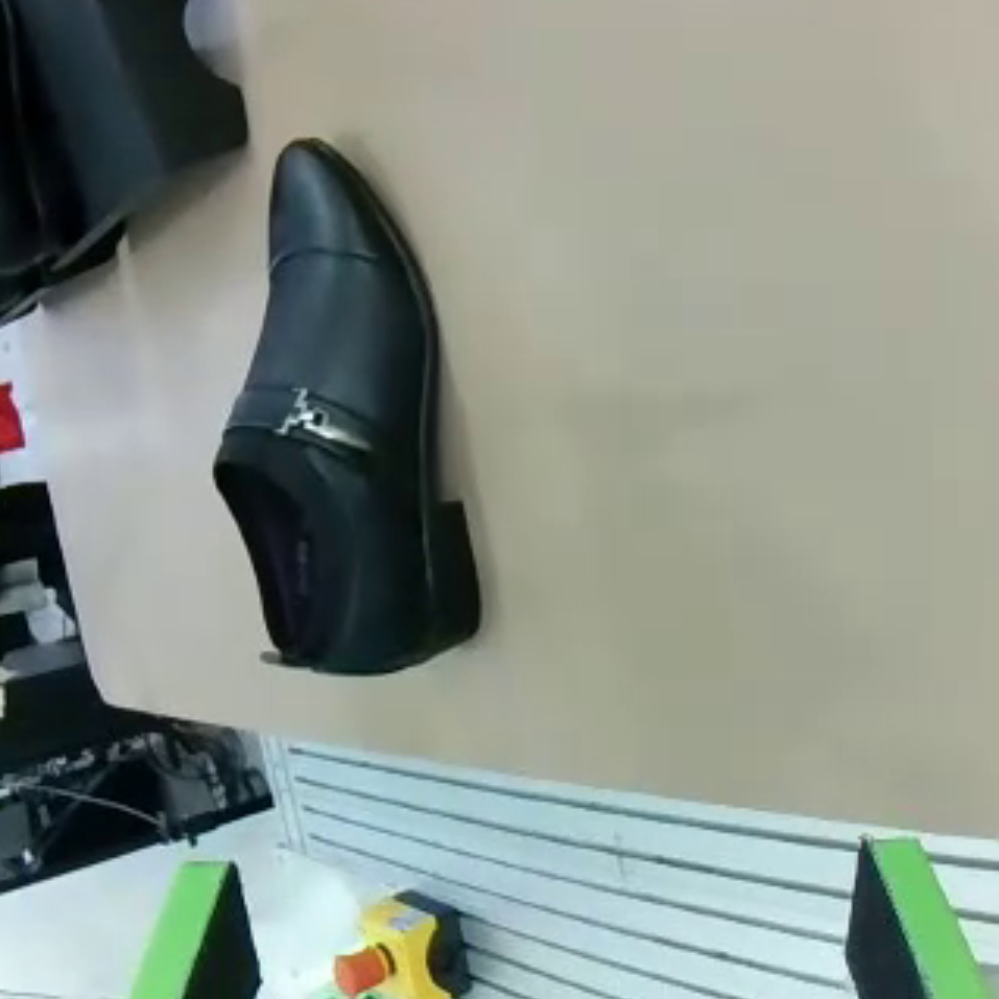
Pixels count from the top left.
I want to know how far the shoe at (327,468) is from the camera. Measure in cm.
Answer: approx. 51.2 cm
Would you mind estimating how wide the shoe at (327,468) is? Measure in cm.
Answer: approx. 10.1 cm
